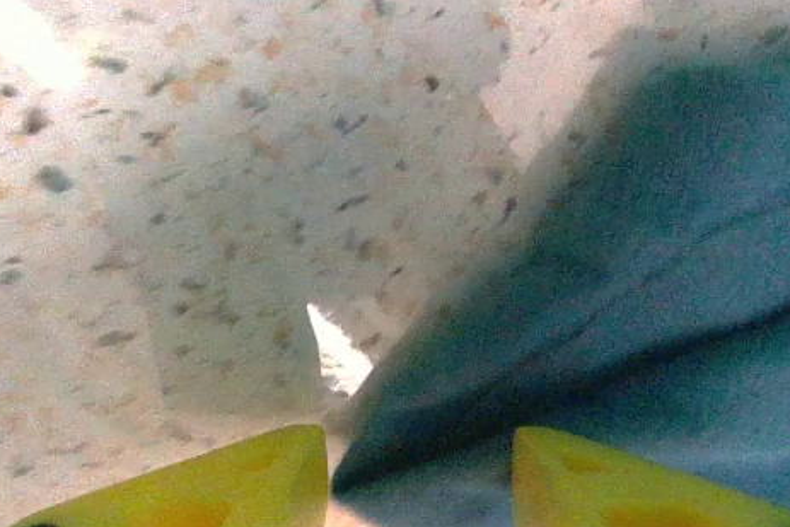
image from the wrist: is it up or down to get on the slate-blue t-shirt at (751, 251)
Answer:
up
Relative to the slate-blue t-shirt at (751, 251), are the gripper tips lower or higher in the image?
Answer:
lower
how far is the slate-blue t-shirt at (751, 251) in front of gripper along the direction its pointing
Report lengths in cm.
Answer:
1.4
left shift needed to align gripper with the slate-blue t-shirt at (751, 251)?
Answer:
nope
